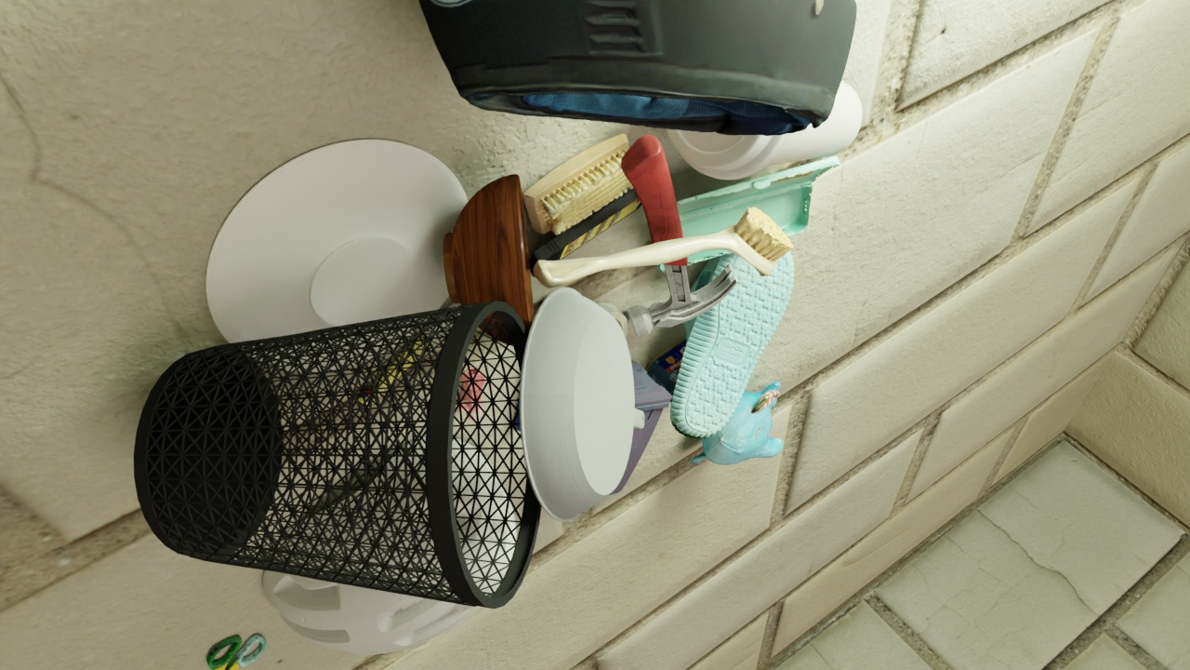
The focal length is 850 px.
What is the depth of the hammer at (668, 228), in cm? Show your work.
Opposite edges: (629, 149), (715, 304)
Actual size parallel to the image plane ≈ 17.9 cm
Apparent size = √((715 − 629)² + (304 − 149)²) = 177 px
Distance = focal length × actual size / apparent size = 850 × 17.9 / 177 = 86.0 cm
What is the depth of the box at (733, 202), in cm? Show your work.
Opposite edges: (679, 212), (839, 164)
Actual size parallel to the image plane ≈ 17.9 cm
Apparent size = √((839 − 679)² + (212 − 164)²) = 167 px
Distance = focal length × actual size / apparent size = 850 × 17.9 / 167 = 91.1 cm
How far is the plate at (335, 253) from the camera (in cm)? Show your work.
Opposite edges: (210, 252), (462, 209)
Actual size parallel to the image plane ≈ 21.1 cm
Apparent size = √((462 − 210)² + (252 − 209)²) = 256 px
Distance = focal length × actual size / apparent size = 850 × 21.1 / 256 = 70.1 cm
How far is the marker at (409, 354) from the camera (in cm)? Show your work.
Opposite edges: (456, 306), (362, 404)
Actual size parallel to the image plane ≈ 13.0 cm
Apparent size = √((456 − 362)² + (404 − 306)²) = 136 px
Distance = focal length × actual size / apparent size = 850 × 13.0 / 136 = 81.2 cm
